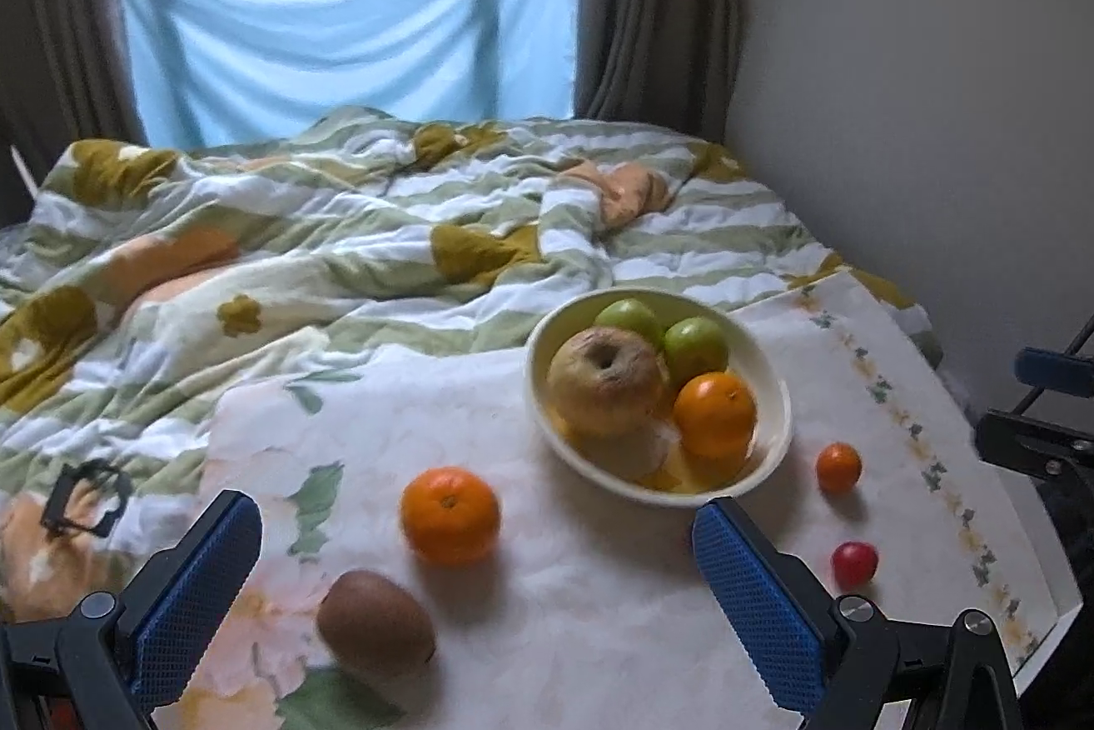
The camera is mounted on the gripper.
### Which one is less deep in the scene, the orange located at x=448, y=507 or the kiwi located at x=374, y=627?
Going with the kiwi.

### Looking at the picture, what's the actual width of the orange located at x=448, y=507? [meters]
0.05 meters

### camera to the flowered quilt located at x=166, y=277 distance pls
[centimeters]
Around 73 centimeters.

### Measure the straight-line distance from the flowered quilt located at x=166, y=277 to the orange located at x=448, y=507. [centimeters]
Estimated: 72 centimeters.

